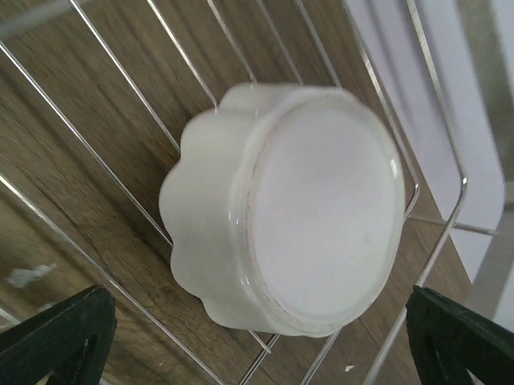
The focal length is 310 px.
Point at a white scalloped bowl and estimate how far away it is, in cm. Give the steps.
Location: (283, 196)
Opposite edges: (272, 332), (290, 85)
Span in pixels = √((290 − 272)² + (332 − 85)²) = 248 px
True span ≈ 10.5 cm
Depth = focal length × true span ÷ span in pixels = 310 × 10.5 ÷ 248 = 13.1 cm
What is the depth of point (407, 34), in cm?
24.2
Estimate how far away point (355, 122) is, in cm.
15.0
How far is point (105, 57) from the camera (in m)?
0.150
